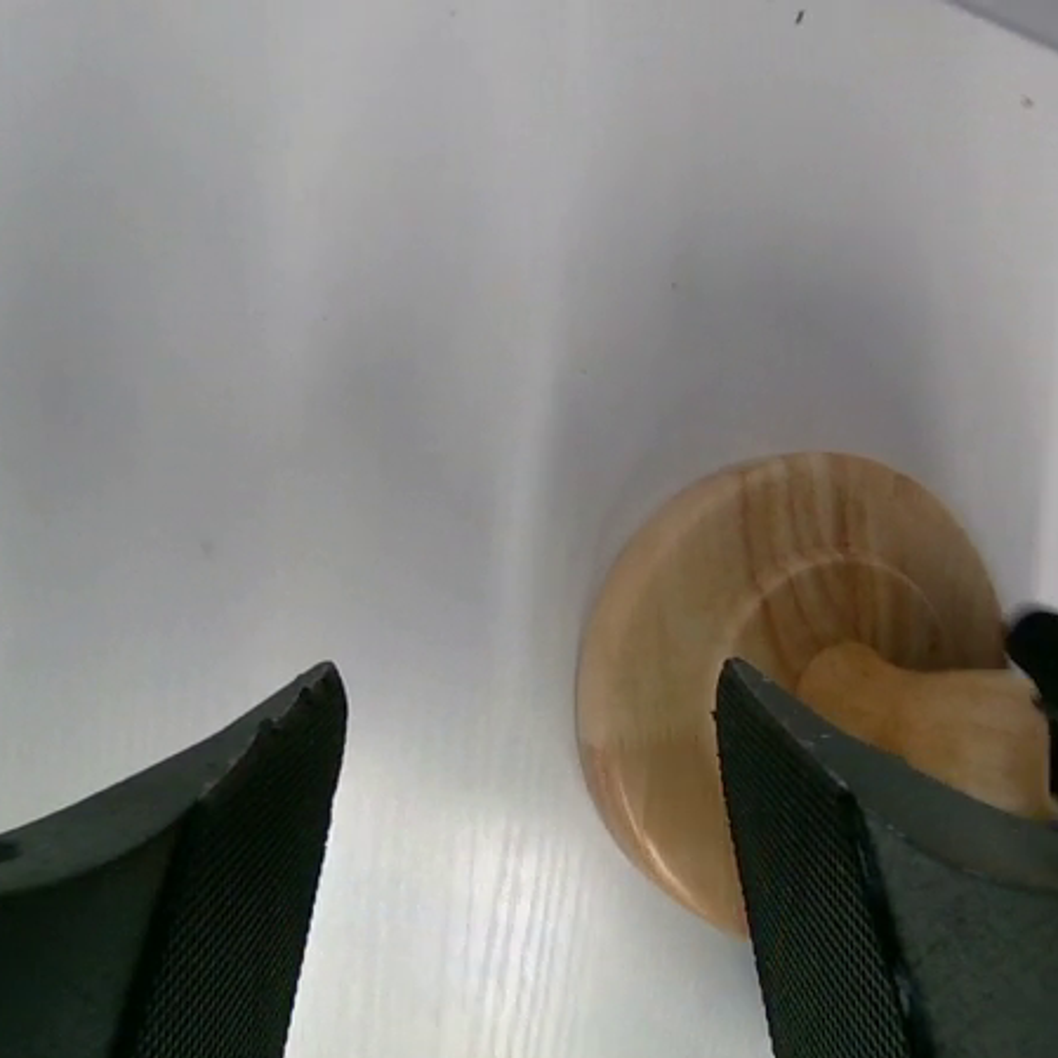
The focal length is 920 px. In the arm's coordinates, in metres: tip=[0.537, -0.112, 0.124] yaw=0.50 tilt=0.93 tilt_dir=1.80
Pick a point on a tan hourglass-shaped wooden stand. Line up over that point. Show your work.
Tan hourglass-shaped wooden stand: at (816, 566)
Going straight down, the gripper lands at: (393, 639)
Gap right in the picture: about 0.123 m
Gap up in the picture: about 0.019 m
Picture right, in the arm's axes = (cos(yaw), sin(yaw)) = (cos(0.50), sin(0.50)) = (0.878, 0.479)
Picture up, in the arm's axes = (-sin(yaw), cos(yaw)) = (-0.479, 0.878)
Move = gap right * picture right + gap up * picture up = 0.123 * (0.878, 0.479) + 0.019 * (-0.479, 0.878) = (0.099, 0.076) m
Goal = tip + move = (0.537, -0.112) + (0.099, 0.076) = (0.636, -0.036) m
Length of the move = sqrt(0.099^2 + 0.076^2) = 0.125 m
Lined up to begin with (within 0.02 m)? 0.125 >= 0.02, so no
